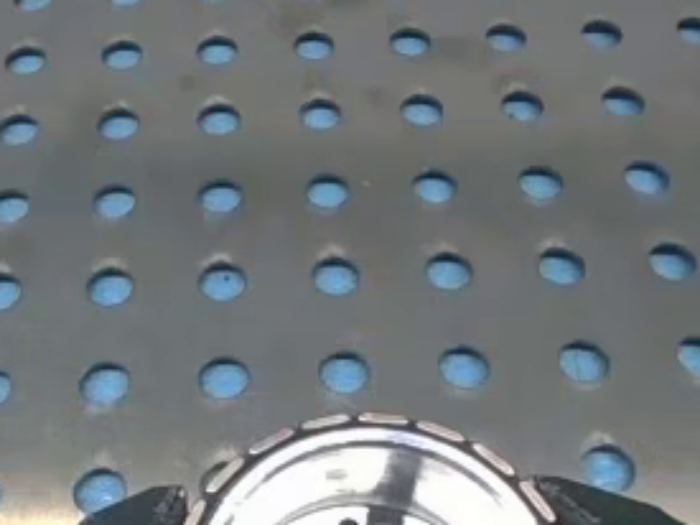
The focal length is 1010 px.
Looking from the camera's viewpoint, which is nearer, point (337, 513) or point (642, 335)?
point (337, 513)

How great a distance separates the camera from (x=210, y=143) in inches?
6.47

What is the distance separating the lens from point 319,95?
17.4cm

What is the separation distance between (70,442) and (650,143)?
4.11 inches

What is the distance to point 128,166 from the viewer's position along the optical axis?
0.161 meters

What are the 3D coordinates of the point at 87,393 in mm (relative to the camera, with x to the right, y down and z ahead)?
(-36, 18, 135)

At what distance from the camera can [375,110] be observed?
17.2 centimetres

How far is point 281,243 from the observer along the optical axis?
0.501 feet

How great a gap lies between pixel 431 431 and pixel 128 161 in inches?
3.31

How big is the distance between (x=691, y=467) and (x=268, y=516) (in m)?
0.070

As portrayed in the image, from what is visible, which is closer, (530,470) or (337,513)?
(337,513)

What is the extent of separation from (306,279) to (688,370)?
5.5 centimetres

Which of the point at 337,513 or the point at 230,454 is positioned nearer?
the point at 337,513

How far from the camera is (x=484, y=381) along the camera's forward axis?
0.141 m

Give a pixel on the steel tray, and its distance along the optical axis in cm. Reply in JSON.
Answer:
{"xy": [207, 95], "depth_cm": 17.2}

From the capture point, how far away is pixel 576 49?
185 millimetres

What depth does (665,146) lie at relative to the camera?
17.2 centimetres

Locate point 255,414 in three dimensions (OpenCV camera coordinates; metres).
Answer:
(-0.013, 0.020, 0.134)
